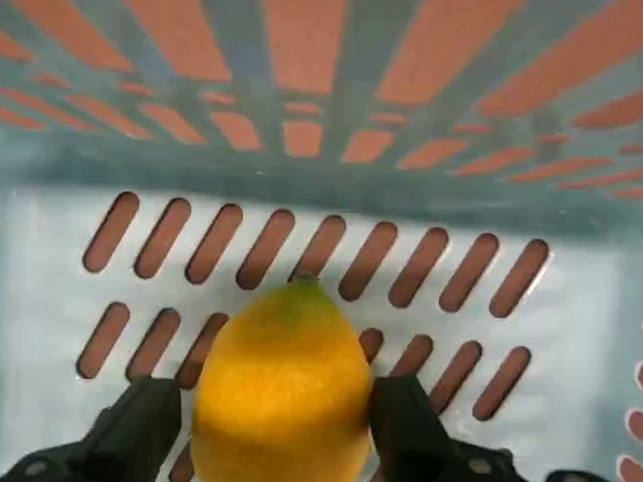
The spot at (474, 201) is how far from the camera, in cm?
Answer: 18.9 centimeters
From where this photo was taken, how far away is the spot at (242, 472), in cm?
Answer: 11.6 centimeters
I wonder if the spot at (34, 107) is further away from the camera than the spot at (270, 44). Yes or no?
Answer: Yes
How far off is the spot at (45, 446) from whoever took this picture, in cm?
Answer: 19.2 centimeters
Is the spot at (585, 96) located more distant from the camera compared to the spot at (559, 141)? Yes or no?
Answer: No
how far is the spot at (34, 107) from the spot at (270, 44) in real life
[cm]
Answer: 9.6 centimeters
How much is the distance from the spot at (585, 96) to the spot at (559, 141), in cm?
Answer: 3.0 centimeters
